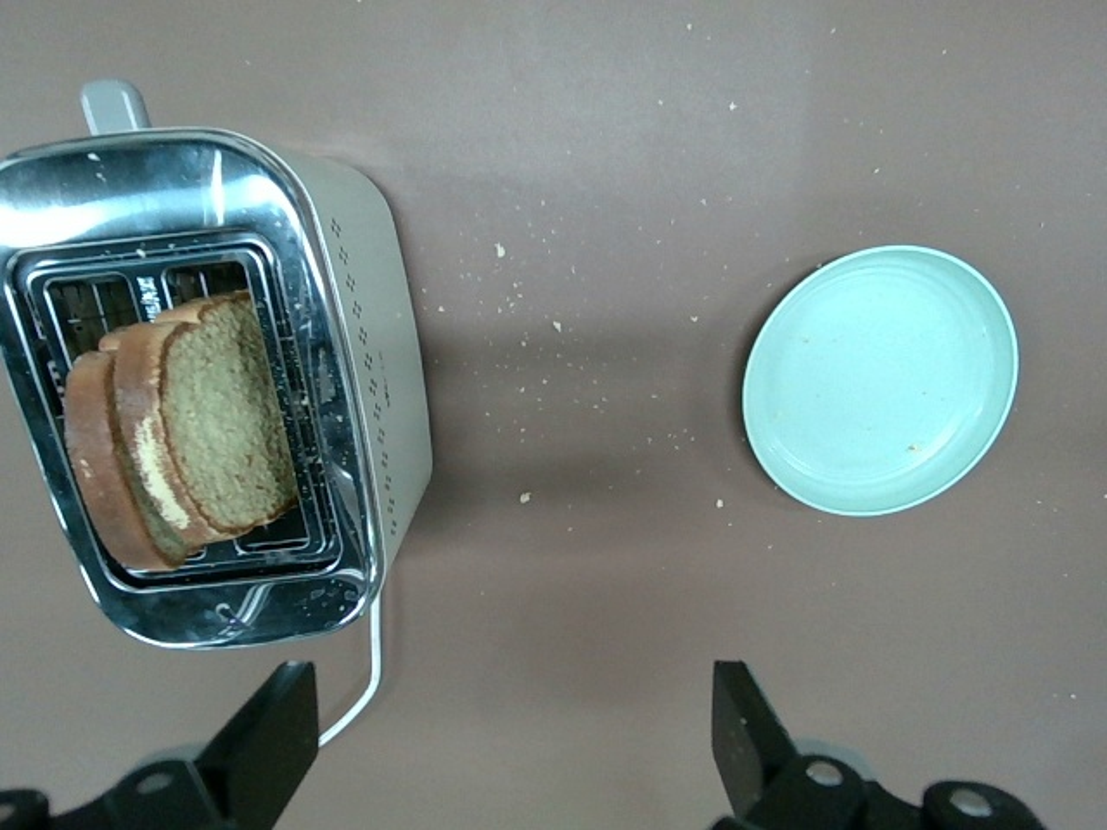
Q1. From where the camera sits, is the mint-green plate at (883, 372) closer or farther than the toaster?
A1. farther

Q2. Could you work out how the slice at (132, 528) must move to reach the mint-green plate at (883, 372), in terms of the camera's left/right, up/down and forward/back? (in centimetres)
A2. right: 42 / up: 8 / forward: 22

Q3. From the camera's view, compared with the mint-green plate at (883, 372), is the toaster right or left?
A3. left

Q4. Looking at this image, is the mint-green plate at (883, 372) too wide for a gripper whose fingers open to 9 cm?
A4. yes

